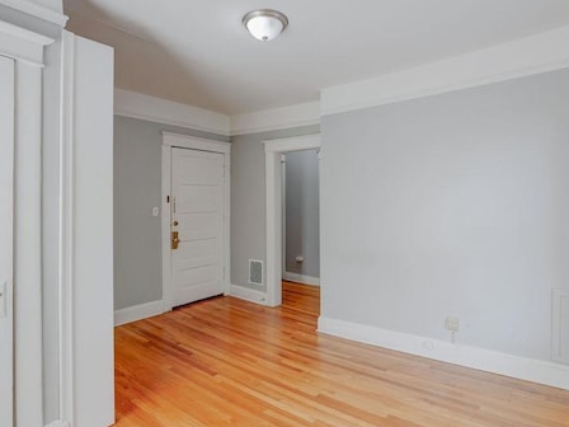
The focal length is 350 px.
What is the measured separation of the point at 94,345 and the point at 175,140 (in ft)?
9.74

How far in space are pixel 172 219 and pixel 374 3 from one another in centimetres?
335

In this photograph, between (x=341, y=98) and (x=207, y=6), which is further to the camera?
(x=341, y=98)

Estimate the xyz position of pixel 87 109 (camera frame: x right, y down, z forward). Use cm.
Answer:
(-117, -61, 199)

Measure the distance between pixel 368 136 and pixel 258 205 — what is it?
1925 mm

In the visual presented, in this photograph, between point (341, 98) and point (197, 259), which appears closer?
point (341, 98)

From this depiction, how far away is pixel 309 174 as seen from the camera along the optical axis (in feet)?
20.7

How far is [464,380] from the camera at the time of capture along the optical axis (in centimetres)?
284

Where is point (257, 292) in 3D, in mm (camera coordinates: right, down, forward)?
(-391, 1101, 4902)

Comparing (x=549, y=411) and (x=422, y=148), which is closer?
(x=549, y=411)

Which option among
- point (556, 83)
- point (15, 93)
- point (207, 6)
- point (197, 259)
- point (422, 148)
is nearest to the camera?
point (15, 93)

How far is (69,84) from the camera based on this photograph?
1.89m

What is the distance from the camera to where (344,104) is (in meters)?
3.67

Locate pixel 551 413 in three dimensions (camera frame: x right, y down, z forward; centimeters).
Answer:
(172, 129, 240)

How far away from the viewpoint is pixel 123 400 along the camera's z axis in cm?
243

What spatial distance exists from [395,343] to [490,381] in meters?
0.80

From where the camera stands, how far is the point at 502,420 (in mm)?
2324

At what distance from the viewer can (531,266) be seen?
281cm

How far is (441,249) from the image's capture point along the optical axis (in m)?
3.19

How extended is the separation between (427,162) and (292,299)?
2858 mm

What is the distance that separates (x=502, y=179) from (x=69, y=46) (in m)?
3.20

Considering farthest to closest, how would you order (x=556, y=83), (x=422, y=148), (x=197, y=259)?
1. (x=197, y=259)
2. (x=422, y=148)
3. (x=556, y=83)

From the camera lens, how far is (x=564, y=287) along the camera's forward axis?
2696mm
